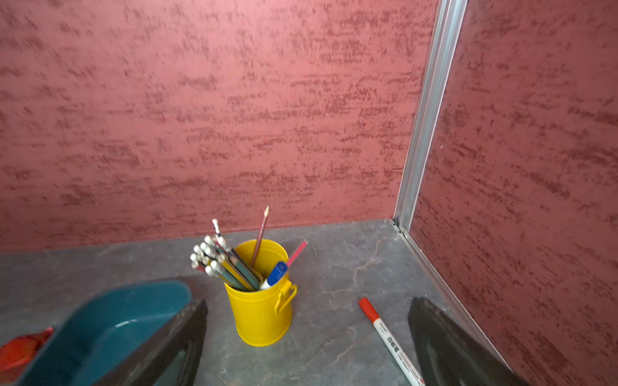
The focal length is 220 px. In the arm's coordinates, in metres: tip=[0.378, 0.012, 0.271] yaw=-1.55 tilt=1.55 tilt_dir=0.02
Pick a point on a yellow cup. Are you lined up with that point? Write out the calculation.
Yellow cup: at (260, 308)
Where the gripper would land if lowered vertically: below the image
Error right in the image ≈ -0.066 m
Error up in the image ≈ 0.122 m
Image right, in the arm's axes = (cos(yaw), sin(yaw)) = (cos(-1.55), sin(-1.55)) = (0.021, -1.000)
Image up, in the arm's axes = (-sin(yaw), cos(yaw)) = (1.000, 0.021)
Move = error right × image right + error up × image up = -0.066 × (0.021, -1.000) + 0.122 × (1.000, 0.021) = (0.121, 0.069) m
New position = tip + move = (0.378, 0.012) + (0.121, 0.069) = (0.499, 0.081) m
Distance to move = √(0.121² + 0.069²) = 0.139 m
Lined up (within 0.02 m)? 0.139 ≥ 0.02, so no
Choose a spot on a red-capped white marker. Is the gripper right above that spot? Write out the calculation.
Red-capped white marker: at (410, 373)
Where the gripper would land if lowered vertically: below the image
Error right in the image ≈ 0.125 m
Error up in the image ≈ 0.085 m
Image right, in the arm's axes = (cos(yaw), sin(yaw)) = (cos(-1.55), sin(-1.55)) = (0.021, -1.000)
Image up, in the arm's axes = (-sin(yaw), cos(yaw)) = (1.000, 0.021)
Move = error right × image right + error up × image up = 0.125 × (0.021, -1.000) + 0.085 × (1.000, 0.021) = (0.088, -0.123) m
New position = tip + move = (0.378, 0.012) + (0.088, -0.123) = (0.466, -0.111) m
Distance to move = √(0.088² + (-0.123)²) = 0.151 m
Lined up (within 0.02 m)? 0.151 ≥ 0.02, so no
